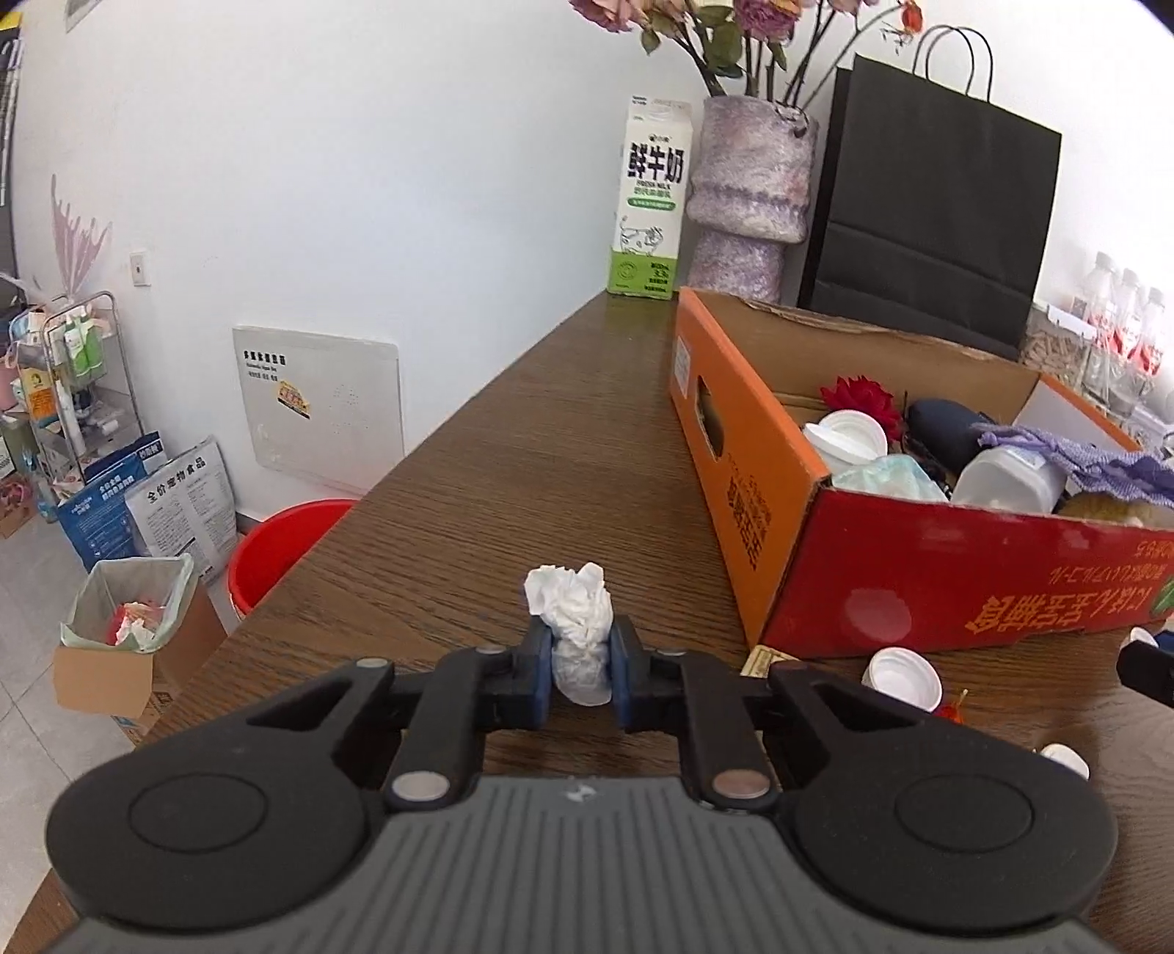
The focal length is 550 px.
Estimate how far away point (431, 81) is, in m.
0.584
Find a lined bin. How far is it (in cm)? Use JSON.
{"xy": [129, 606], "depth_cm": 67.9}
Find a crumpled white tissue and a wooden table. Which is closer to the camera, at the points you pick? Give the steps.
Crumpled white tissue: pixel (577, 624), depth ≈ 13.1 cm
Wooden table: pixel (514, 456), depth ≈ 27.4 cm
Comparison: 13.1 < 27.4
Answer: crumpled white tissue
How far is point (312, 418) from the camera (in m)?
0.957
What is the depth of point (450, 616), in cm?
18.1
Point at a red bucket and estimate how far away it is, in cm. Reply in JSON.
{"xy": [283, 547], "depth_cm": 91.0}
